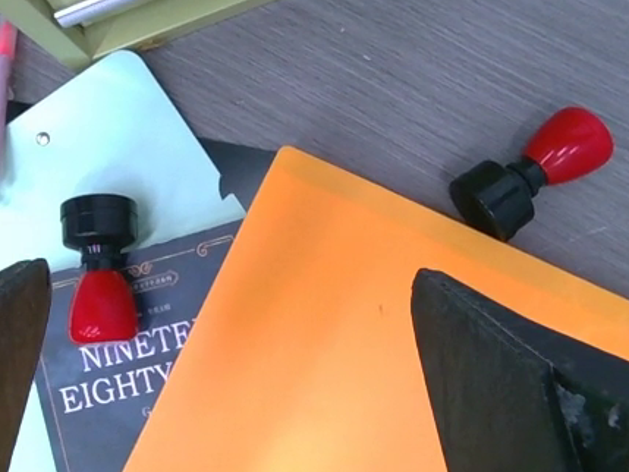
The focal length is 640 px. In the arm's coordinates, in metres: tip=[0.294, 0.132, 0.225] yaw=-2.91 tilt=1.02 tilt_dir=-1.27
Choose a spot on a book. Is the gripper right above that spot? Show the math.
Book: pixel (376, 397)
Spot straight below the gripper: (272, 289)
Gap right in the image ~ 0.052 m
Gap up in the image ~ -0.053 m
Image right, in the arm's axes = (cos(yaw), sin(yaw)) = (cos(-2.91), sin(-2.91)) = (-0.973, -0.230)
Image up, in the arm's axes = (-sin(yaw), cos(yaw)) = (0.230, -0.973)
Move = gap right * image right + gap up * image up = 0.052 * (-0.973, -0.230) + (-0.053) * (0.230, -0.973) = (-0.063, 0.040) m
New position = tip + move = (0.294, 0.132) + (-0.063, 0.040) = (0.231, 0.172) m
Distance to move = sqrt((-0.063)**2 + 0.040**2) = 0.075 m
Lined up (within 0.02 m)? 0.075 >= 0.02, so no
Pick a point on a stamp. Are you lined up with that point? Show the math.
Stamp: pixel (100, 267)
Spot straight below the gripper: (272, 289)
Gap right in the image ~ -0.089 m
Gap up in the image ~ 0.011 m
Image right, in the arm's axes = (cos(yaw), sin(yaw)) = (cos(-2.91), sin(-2.91)) = (-0.973, -0.230)
Image up, in the arm's axes = (-sin(yaw), cos(yaw)) = (0.230, -0.973)
Move = gap right * image right + gap up * image up = -0.089 * (-0.973, -0.230) + 0.011 * (0.230, -0.973) = (0.089, 0.010) m
New position = tip + move = (0.294, 0.132) + (0.089, 0.010) = (0.383, 0.142) m
Distance to move = sqrt(0.089**2 + 0.010**2) = 0.090 m
Lined up (within 0.02 m)? 0.090 >= 0.02, so no
